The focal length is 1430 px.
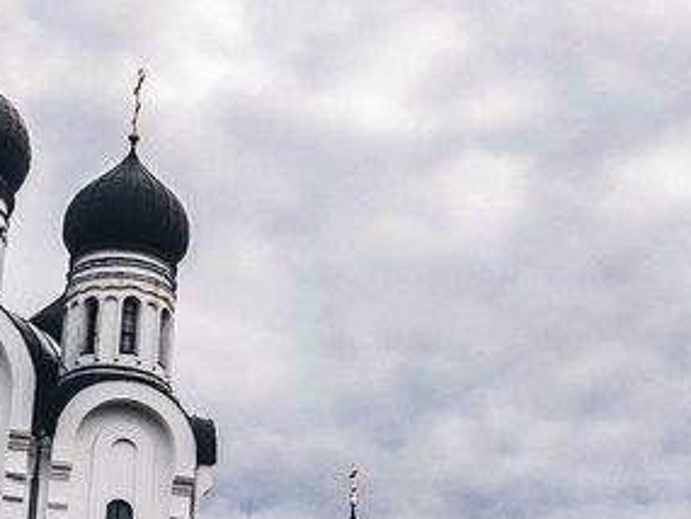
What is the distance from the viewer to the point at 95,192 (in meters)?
32.4

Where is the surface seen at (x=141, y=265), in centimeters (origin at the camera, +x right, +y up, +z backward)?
(-444, -16, -3162)

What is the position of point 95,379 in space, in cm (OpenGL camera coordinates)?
(-498, -241, -2868)

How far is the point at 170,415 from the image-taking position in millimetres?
28584

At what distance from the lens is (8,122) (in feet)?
103

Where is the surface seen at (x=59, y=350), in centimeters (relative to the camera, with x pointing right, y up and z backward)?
(-647, -208, -3263)

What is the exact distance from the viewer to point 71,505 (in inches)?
1075

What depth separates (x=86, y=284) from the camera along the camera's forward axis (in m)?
31.5

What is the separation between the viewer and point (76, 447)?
27878 millimetres

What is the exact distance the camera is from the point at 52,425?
27954 millimetres

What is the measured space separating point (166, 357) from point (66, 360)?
2.11m

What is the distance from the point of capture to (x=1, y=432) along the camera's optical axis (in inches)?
1073

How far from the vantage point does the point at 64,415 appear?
27.7m
